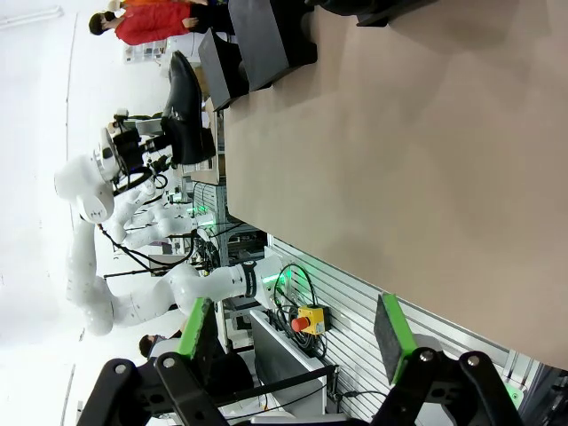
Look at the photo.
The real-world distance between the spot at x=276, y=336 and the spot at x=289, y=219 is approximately 0.585 metres.
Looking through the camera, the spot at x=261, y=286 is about 1.089 metres away.
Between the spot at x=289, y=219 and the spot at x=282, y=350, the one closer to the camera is the spot at x=289, y=219.
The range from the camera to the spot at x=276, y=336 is 1.145 metres.
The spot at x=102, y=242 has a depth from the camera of 4.615 metres.
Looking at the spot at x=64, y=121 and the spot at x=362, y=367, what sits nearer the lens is the spot at x=362, y=367.
